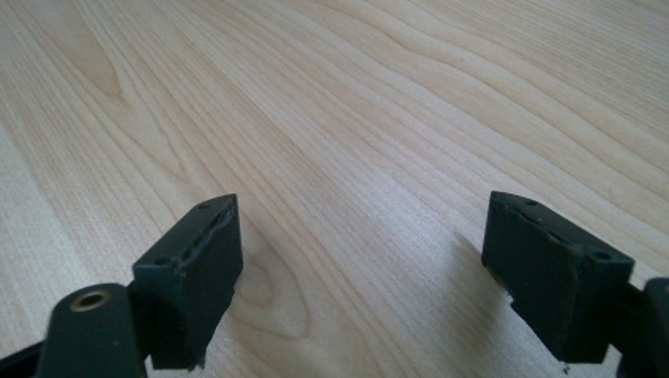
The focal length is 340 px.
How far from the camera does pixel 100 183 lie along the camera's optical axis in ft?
0.385

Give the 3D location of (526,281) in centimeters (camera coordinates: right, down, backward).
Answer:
(4.2, 2.0, -7.4)

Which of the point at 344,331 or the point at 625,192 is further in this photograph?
the point at 625,192

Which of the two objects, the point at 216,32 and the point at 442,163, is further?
the point at 216,32

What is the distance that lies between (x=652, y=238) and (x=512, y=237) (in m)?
0.068

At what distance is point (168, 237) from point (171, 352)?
0.069 ft

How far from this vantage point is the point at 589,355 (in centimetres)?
6.4

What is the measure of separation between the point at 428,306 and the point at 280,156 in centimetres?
6.9

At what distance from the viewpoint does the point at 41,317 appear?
0.314 ft

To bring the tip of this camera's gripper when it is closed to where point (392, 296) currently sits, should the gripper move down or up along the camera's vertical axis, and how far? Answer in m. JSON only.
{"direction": "down", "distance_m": 0.025}

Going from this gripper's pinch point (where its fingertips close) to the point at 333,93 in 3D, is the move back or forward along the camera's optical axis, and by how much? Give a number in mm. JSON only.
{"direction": "forward", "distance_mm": 26}

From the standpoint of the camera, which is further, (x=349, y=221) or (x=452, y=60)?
(x=452, y=60)

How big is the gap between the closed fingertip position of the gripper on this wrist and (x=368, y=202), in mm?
4

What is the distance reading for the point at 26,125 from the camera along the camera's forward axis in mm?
130

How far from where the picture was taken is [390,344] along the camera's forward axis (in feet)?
0.305

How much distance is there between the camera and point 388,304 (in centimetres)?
9.8

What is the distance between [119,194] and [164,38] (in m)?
0.081

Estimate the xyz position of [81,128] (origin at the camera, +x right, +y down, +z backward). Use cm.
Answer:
(-9.6, -2.3, -12.9)

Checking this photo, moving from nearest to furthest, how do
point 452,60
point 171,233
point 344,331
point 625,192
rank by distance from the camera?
point 171,233
point 344,331
point 625,192
point 452,60

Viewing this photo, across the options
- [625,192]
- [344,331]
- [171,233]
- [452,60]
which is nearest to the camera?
[171,233]

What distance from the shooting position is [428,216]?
0.112 m

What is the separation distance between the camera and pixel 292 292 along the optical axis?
0.327 feet

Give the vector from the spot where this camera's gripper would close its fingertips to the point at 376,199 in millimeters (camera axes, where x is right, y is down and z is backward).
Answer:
(5, -3, -2)

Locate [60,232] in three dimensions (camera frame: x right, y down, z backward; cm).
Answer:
(-8.7, 1.4, -10.8)

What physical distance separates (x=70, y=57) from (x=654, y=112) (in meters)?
0.242

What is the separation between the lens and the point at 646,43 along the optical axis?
0.502 ft
